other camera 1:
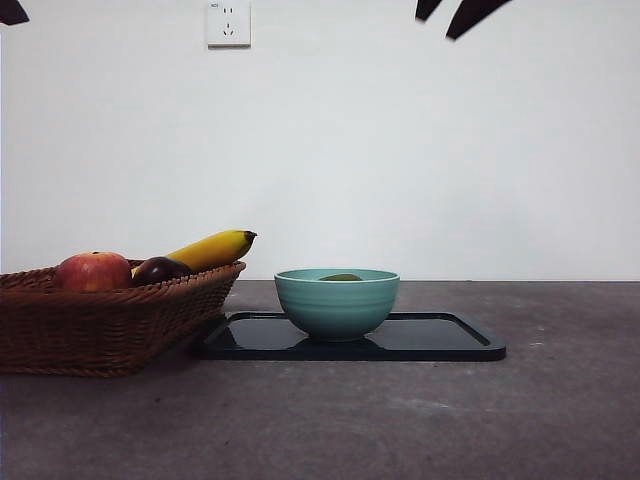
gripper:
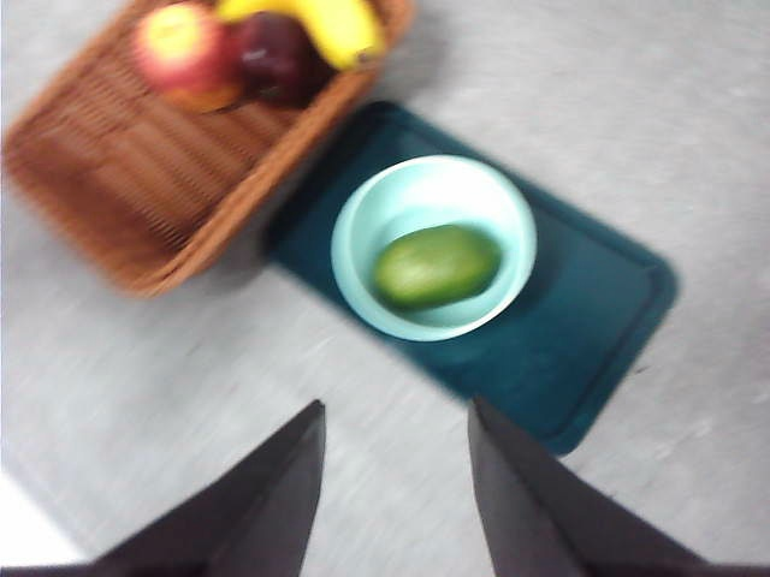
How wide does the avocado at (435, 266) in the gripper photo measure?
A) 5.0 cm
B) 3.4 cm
A) 5.0 cm
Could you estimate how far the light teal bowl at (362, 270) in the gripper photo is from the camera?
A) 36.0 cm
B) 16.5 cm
A) 36.0 cm
